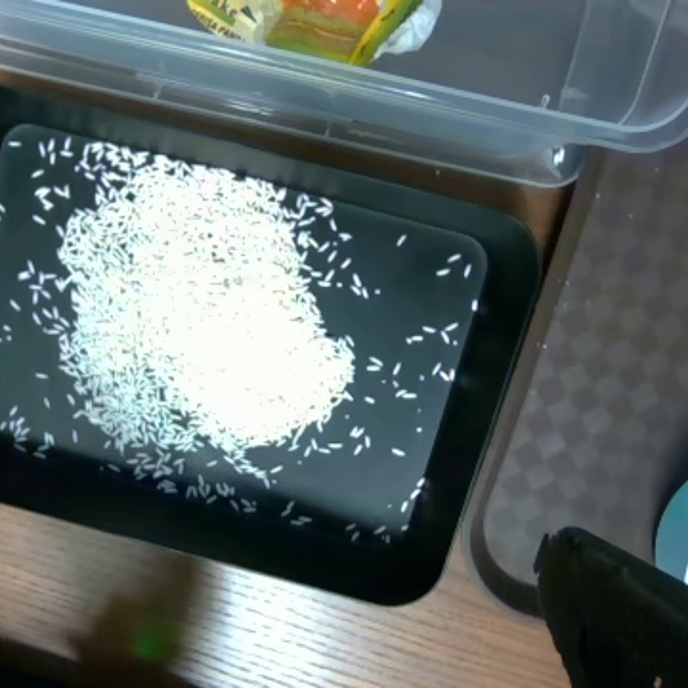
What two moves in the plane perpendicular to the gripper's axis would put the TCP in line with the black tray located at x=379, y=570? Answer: right: 6.3 centimetres, then down: 16.8 centimetres
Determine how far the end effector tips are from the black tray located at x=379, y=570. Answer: 24.1 centimetres
